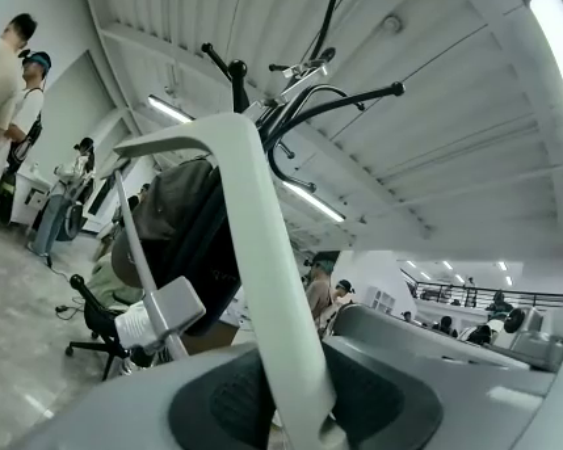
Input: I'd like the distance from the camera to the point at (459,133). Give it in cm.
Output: roughly 135.8 centimetres
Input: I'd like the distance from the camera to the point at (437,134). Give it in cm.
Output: roughly 152.5 centimetres
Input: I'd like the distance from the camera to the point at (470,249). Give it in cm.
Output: roughly 256.2 centimetres
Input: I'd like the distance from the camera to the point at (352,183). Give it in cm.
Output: roughly 294.2 centimetres
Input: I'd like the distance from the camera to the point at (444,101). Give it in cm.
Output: roughly 122.9 centimetres
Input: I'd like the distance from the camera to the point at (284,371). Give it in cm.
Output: roughly 7.1 centimetres
